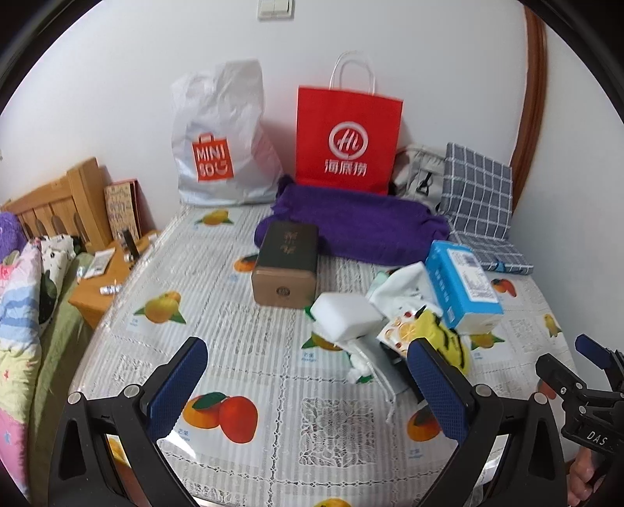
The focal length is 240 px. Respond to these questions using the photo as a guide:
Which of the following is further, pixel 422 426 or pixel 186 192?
pixel 186 192

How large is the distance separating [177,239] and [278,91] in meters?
0.438

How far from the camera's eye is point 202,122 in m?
0.358

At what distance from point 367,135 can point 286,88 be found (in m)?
0.250

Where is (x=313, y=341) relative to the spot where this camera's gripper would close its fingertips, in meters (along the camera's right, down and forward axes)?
(0.007, 0.053, 0.160)

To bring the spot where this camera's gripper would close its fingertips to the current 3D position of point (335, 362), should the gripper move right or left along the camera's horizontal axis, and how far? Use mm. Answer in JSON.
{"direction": "right", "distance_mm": 33}

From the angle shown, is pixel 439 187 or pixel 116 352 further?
pixel 439 187

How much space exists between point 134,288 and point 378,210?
0.530 meters

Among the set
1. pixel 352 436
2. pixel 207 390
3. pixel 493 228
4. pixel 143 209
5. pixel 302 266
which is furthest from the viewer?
pixel 143 209

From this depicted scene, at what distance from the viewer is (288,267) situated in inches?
11.56

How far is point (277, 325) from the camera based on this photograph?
30.5 centimetres

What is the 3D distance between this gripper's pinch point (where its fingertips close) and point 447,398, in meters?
0.082

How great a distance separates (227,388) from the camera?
0.766 ft

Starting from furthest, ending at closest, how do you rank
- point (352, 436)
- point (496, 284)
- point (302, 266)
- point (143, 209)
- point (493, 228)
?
point (143, 209) → point (493, 228) → point (496, 284) → point (302, 266) → point (352, 436)

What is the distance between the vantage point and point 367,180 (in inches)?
20.62

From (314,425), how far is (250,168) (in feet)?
1.477

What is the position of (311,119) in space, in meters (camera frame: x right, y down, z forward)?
(0.007, -0.323, 0.437)

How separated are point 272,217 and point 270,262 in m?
0.142

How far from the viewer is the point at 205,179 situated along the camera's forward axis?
0.449m

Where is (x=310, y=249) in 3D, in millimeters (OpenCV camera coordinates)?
(3, -29, 323)

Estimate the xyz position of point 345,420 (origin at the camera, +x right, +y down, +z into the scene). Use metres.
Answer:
(0.040, 0.159, 0.218)

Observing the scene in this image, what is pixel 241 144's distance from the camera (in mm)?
397

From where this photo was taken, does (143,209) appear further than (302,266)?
Yes

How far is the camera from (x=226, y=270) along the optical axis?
1.214 feet

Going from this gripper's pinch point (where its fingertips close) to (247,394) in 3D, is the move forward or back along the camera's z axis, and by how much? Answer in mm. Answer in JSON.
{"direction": "forward", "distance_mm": 101}

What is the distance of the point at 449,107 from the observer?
1.534 feet

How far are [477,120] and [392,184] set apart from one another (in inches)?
14.99
